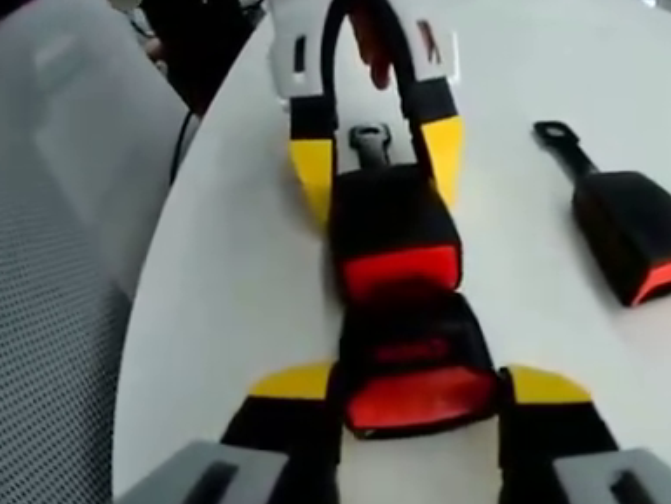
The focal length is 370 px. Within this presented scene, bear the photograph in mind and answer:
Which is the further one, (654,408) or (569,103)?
(569,103)

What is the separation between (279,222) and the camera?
0.20 metres

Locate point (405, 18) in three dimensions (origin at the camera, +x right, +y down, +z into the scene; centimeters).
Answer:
(3.0, -11.4, 15.2)

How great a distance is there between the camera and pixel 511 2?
55.4 cm

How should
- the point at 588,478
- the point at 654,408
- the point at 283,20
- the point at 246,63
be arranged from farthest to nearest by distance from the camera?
1. the point at 246,63
2. the point at 283,20
3. the point at 654,408
4. the point at 588,478

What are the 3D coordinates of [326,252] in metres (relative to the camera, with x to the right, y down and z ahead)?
(-0.004, 0.000, 0.182)

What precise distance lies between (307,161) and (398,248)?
0.229 ft

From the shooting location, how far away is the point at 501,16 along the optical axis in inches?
18.28

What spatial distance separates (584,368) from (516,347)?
29 mm

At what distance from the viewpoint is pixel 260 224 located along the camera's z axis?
20.5cm

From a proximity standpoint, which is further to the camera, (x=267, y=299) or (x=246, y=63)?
(x=246, y=63)

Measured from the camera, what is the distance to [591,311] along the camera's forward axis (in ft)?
0.42

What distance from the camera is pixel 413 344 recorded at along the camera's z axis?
0.362ft

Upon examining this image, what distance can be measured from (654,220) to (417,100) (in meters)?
0.13

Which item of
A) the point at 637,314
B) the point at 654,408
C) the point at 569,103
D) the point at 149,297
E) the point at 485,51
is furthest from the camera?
the point at 485,51

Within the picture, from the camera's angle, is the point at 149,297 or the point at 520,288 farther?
the point at 149,297

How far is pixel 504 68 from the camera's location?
306mm

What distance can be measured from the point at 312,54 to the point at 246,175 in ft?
0.34

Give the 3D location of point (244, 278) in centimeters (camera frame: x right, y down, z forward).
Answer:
(-4.5, 1.4, 18.0)

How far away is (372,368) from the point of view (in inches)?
4.23

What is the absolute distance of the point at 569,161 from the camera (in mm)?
185

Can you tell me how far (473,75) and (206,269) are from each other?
285mm

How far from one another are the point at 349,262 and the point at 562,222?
11.6cm
